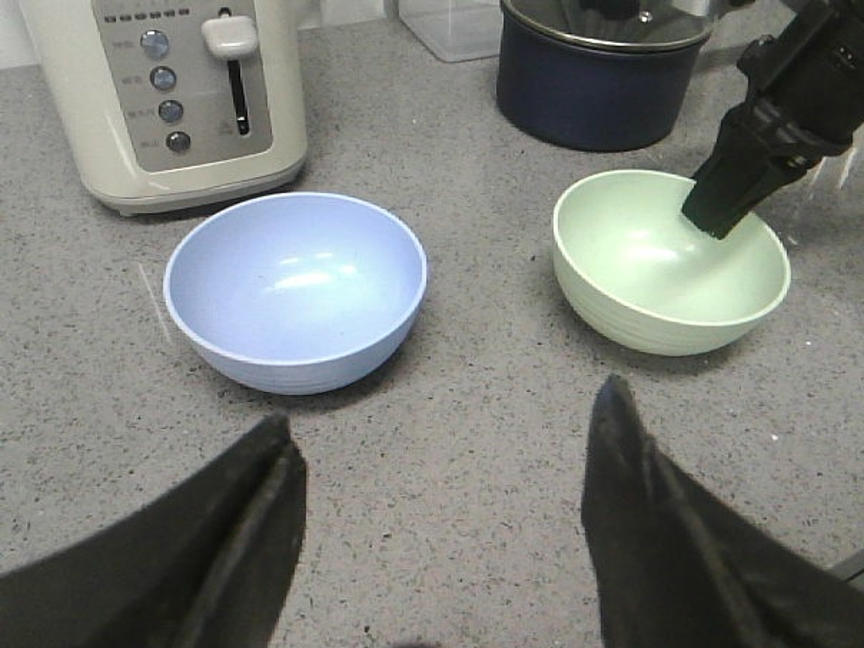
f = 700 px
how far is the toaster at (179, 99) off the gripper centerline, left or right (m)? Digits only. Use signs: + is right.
-0.158
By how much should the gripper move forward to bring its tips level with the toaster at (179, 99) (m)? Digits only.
0.337
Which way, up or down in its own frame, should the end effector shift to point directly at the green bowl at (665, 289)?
down
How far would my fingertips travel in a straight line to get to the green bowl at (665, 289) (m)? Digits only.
0.363
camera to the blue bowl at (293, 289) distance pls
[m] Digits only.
0.418
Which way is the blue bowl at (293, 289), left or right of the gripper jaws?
left
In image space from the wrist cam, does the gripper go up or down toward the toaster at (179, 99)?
up
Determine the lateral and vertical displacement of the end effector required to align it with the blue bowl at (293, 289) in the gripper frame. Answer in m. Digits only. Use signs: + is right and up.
(-0.093, -0.061)
